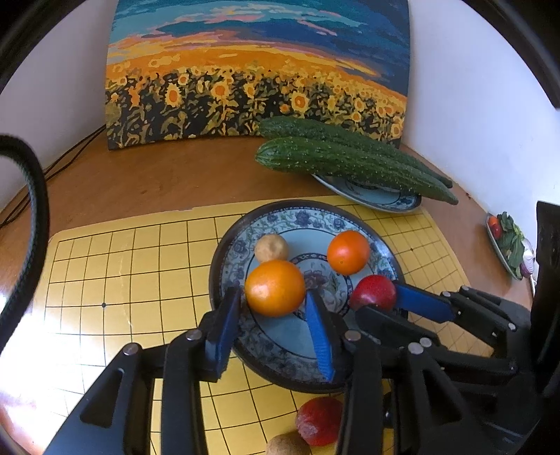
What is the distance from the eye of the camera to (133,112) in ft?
0.677

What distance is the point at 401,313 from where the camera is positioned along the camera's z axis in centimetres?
13.3

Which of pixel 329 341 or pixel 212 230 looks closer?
pixel 329 341

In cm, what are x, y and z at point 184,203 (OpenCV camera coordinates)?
(-8.2, -3.2, 18.9)

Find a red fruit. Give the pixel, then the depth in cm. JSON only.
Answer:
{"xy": [318, 420], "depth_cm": 7.8}

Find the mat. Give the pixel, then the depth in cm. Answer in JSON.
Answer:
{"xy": [105, 279], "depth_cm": 12.6}

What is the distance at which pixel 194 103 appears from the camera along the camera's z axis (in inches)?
8.98

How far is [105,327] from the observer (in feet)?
0.350

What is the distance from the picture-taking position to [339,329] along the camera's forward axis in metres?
0.083

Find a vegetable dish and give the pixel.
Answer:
[507,241]

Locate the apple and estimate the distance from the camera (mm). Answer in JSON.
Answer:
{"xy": [372, 292], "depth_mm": 124}

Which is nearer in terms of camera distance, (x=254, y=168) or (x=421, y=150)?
(x=254, y=168)

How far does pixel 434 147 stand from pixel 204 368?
56.7 centimetres

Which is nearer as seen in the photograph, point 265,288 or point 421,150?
point 265,288

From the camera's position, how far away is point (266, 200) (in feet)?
0.665

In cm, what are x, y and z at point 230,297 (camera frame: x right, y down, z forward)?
(-2.2, 3.1, 10.8)

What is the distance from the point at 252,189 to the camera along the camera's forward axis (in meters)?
0.213

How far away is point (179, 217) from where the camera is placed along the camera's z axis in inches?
6.80

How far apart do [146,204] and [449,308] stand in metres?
0.265

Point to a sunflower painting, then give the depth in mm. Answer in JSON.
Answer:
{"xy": [259, 87], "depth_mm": 237}

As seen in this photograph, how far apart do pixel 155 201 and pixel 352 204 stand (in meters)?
0.203

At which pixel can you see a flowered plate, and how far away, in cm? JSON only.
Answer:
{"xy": [223, 251], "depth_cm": 14.3}

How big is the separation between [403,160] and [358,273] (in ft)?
0.511
